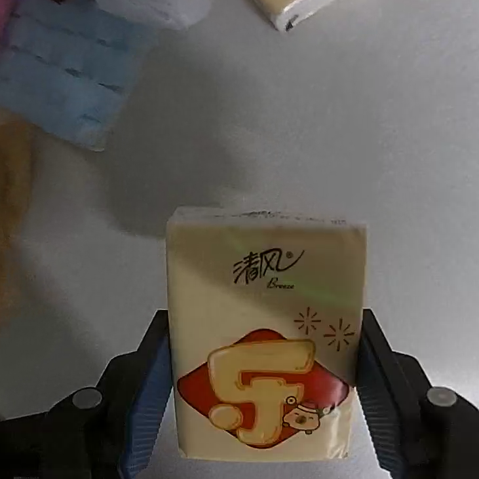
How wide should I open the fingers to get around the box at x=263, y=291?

5 centimeters

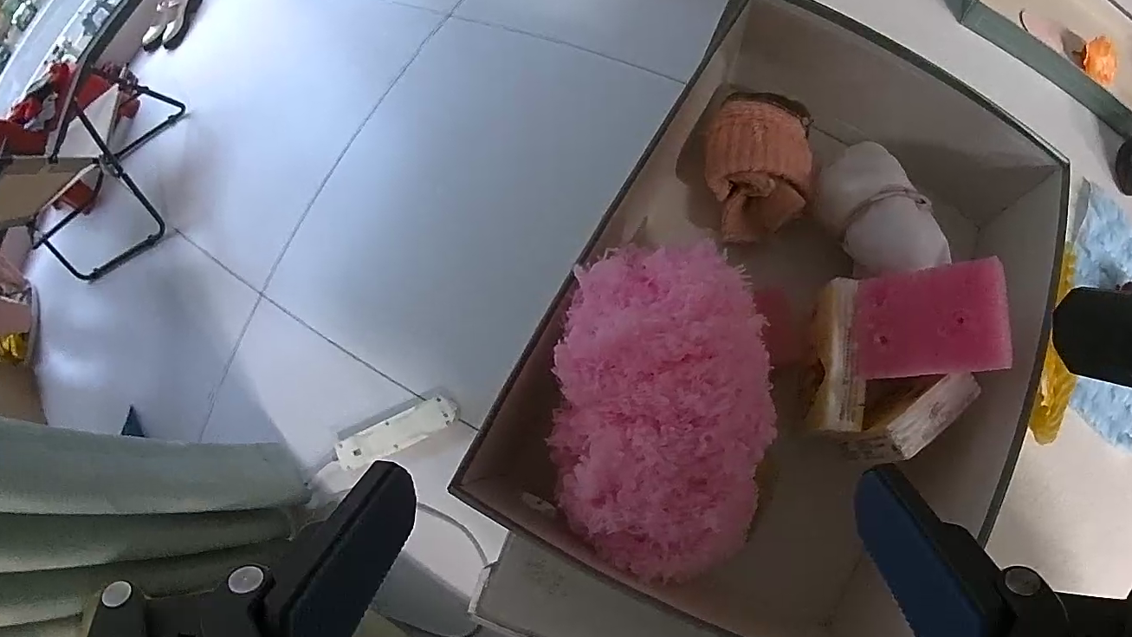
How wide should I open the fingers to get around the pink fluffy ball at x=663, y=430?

8 centimeters

